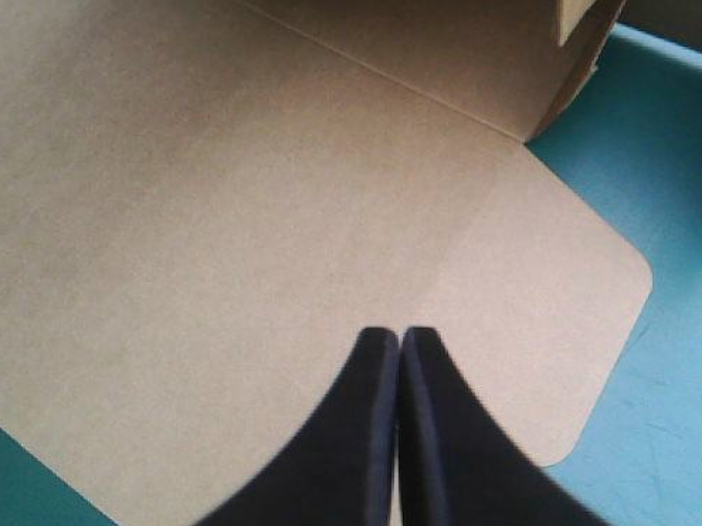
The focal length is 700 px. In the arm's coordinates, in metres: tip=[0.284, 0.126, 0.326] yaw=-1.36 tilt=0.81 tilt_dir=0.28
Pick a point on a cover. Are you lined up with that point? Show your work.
Cover: pixel (562, 289)
Spot straight below the gripper: (421, 477)
Gap right in the picture ~ 0.076 m
Gap up in the picture ~ 0.094 m
Picture right, in the arm's axes = (cos(yaw), sin(yaw)) = (cos(-1.36), sin(-1.36)) = (0.209, -0.978)
Picture up, in the arm's axes = (-sin(yaw), cos(yaw)) = (0.978, 0.209)
Move = gap right * picture right + gap up * picture up = 0.076 * (0.209, -0.978) + 0.094 * (0.978, 0.209) = (0.108, -0.055) m
Target = tip + move = (0.284, 0.126) + (0.108, -0.055) = (0.392, 0.071) m
Distance to move = sqrt(0.108**2 + (-0.055)**2) = 0.121 m
Lined up (within 0.02 m)? 0.121 >= 0.02, so no
